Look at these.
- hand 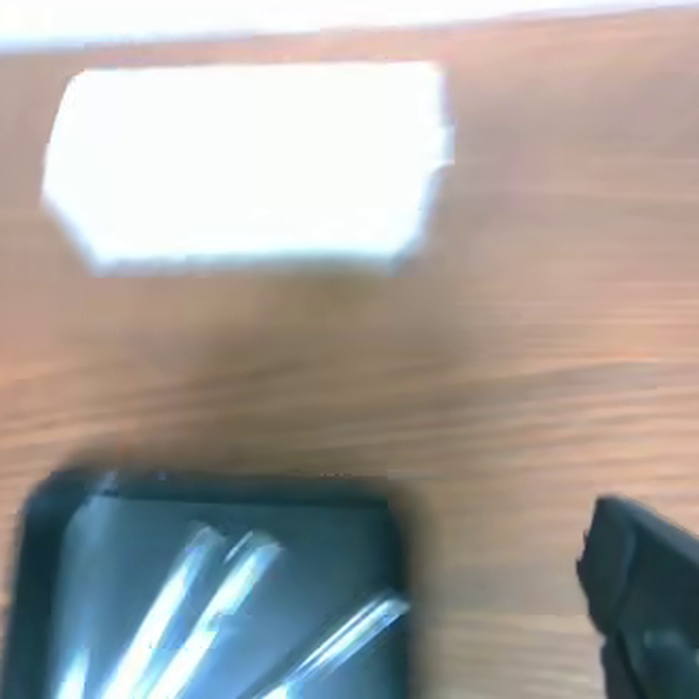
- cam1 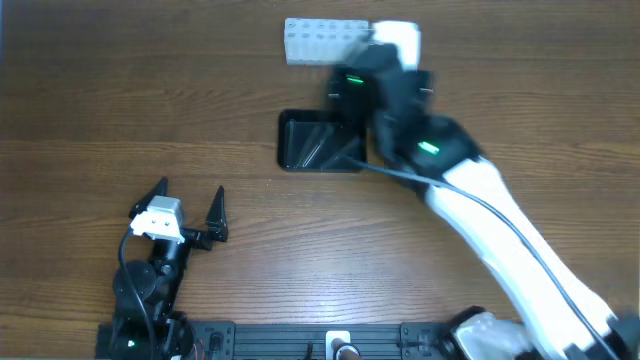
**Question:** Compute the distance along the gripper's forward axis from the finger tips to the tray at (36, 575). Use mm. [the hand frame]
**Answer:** About 145 mm along the axis.

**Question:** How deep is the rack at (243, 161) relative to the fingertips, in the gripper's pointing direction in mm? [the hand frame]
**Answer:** The rack at (243, 161) is 256 mm ahead.

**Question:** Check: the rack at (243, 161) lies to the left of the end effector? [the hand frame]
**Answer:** Yes.

